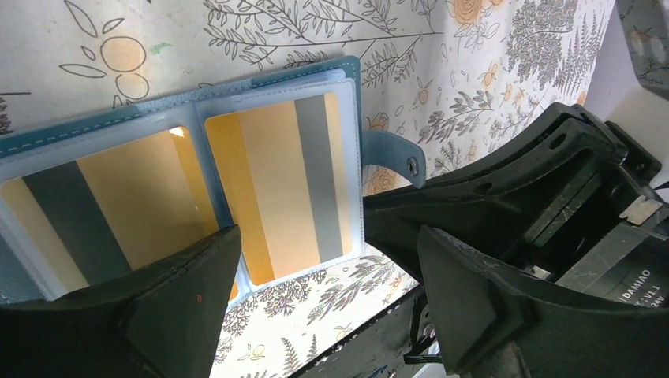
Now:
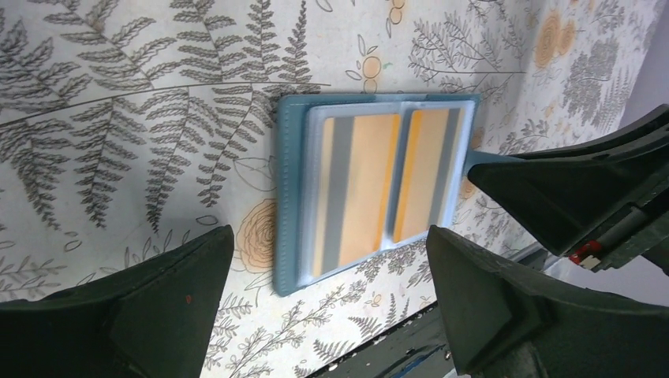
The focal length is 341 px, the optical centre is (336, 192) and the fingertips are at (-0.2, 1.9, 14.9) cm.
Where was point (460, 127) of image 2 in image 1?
[334, 119]
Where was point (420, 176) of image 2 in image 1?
[271, 201]
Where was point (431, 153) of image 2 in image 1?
[282, 168]
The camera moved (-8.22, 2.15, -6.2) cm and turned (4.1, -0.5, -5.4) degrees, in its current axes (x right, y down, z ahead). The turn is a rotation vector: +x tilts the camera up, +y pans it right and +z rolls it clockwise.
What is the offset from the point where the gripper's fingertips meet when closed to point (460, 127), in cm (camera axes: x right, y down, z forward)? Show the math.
Match in image 1: (334, 119)
Lens distortion: small
With the camera's turn undone = (334, 119) rotated by (-4.1, 0.5, 5.4) degrees = (343, 144)
Parallax in x = 343 - 460 = -117 px
Pixels from centre = 343 - 336 = 7 px
Depth = (focal length * move right - pixels from centre * move ahead) / parallax = (341 * (-8.22) - 7 * (-6.2)) / (-117) = (-2803.02 - (-43.4)) / (-117) = -2759.62 / (-117) = 23.6 cm
Right of the camera = (x - centre x) * depth / focal length = (460 - 336) * 23.6 / 341 = 8.6 cm
Down from the camera = (y - centre y) * depth / focal length = (127 - 192) * 23.6 / 341 = -4.5 cm
From the fingertips = (right, down, depth) - fingertips = (8.6, -4.5, 23.6) - (-0.2, 1.9, 14.9) = (8.8, -6.4, 8.7) cm
Would the fingertips close on that exact spot? no
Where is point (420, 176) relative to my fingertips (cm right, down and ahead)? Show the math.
Match in image 1: (271, 201)
Lens distortion: small
With the camera's turn undone = (271, 201) rotated by (-4.1, 0.5, 5.4) degrees = (272, 219)
Parallax in x = 272 - 420 = -148 px
Pixels from centre = 272 - 336 = -64 px
Depth = (focal length * move right - pixels from centre * move ahead) / parallax = (341 * (-8.22) - (-64) * (-6.2)) / (-148) = (-2803.02 - 396.8) / (-148) = -3199.82 / (-148) = 21.6 cm
Right of the camera = (x - centre x) * depth / focal length = (420 - 336) * 21.6 / 341 = 5.3 cm
Down from the camera = (y - centre y) * depth / focal length = (176 - 192) * 21.6 / 341 = -1.0 cm
From the fingertips = (right, down, depth) - fingertips = (5.3, -1.0, 21.6) - (-0.2, 1.9, 14.9) = (5.5, -2.9, 6.7) cm
Would the fingertips close on that exact spot? no
